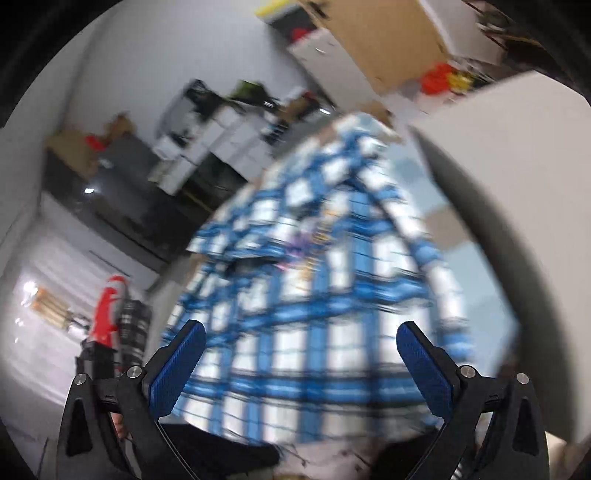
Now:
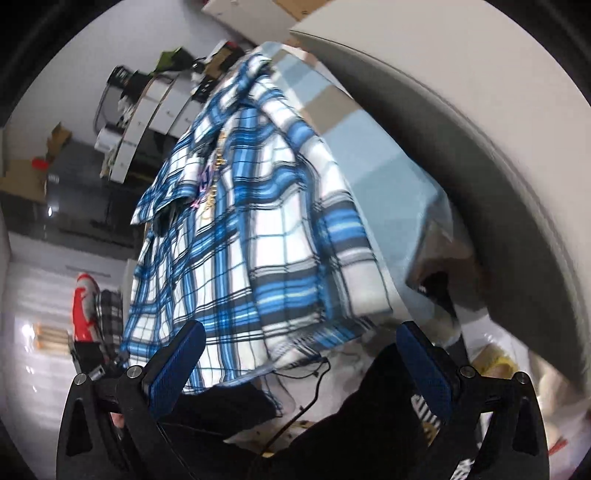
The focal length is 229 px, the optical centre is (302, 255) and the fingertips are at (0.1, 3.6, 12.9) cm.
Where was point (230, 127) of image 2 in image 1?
[343, 208]
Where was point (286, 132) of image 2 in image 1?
[411, 243]
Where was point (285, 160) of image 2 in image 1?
[405, 269]
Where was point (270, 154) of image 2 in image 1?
[386, 254]
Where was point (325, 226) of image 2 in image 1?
[444, 342]
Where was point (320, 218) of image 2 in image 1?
[440, 335]
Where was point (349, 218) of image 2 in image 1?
[465, 341]
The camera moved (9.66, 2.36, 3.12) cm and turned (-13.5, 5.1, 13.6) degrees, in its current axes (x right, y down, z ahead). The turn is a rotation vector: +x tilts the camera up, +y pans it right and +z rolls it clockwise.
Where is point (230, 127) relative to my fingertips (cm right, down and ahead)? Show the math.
Match in image 1: (343, 208)
Lens distortion: too large to triangulate
Estimated depth ≈ 25.0 cm
Right of the camera ≈ -9.3 cm
Down from the camera ≈ -16.3 cm
Offset = (right, down, depth) - fingertips = (-9.3, -16.3, 25.0) - (0.1, 3.6, 12.9) = (-9.4, -19.9, 12.1) cm
Would closing now pinch that exact spot? no
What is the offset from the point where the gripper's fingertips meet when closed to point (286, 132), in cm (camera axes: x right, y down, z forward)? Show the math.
Match in image 1: (411, 243)
Lens distortion: too large to triangulate
Estimated depth ≈ 18.0 cm
Right of the camera ≈ -1.4 cm
Down from the camera ≈ -10.8 cm
Offset = (right, down, depth) - fingertips = (-1.4, -10.8, 18.0) - (0.1, 3.6, 12.9) = (-1.5, -14.4, 5.1) cm
Would closing now pinch that exact spot? no
